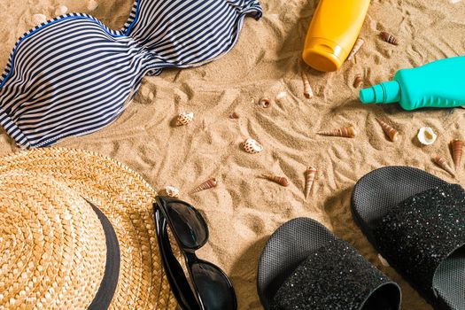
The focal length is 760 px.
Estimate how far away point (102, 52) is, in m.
0.833
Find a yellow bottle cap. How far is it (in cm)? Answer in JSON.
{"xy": [322, 54], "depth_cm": 84.0}
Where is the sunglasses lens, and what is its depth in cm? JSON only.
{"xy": [187, 225], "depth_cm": 72.1}
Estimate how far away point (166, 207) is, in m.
0.709
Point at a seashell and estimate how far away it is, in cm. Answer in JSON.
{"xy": [340, 132], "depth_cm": 81.9}
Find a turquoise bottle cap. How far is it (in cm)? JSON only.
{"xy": [381, 93], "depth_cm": 81.3}
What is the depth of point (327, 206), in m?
0.784
